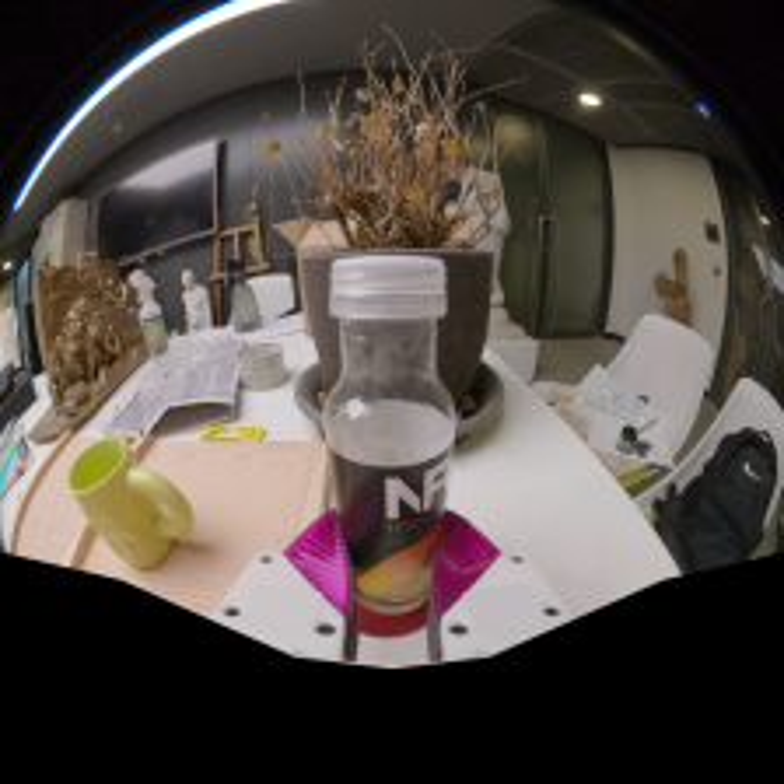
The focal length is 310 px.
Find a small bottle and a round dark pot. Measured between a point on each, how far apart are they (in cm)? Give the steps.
Small bottle: pixel (386, 421), depth: about 9.0 cm
Round dark pot: pixel (470, 274), depth: about 27.3 cm
Gap across the image: about 14.2 cm
Depth gap = 27.3 - 9.0 = 18.3 cm
Total distance = sqrt(gap across the image^2 + depth gap^2) = sqrt(14.2^2 + 18.3^2) = 23.2 cm
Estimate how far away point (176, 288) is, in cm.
200.6
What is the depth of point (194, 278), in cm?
201.2
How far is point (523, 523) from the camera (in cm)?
23.0
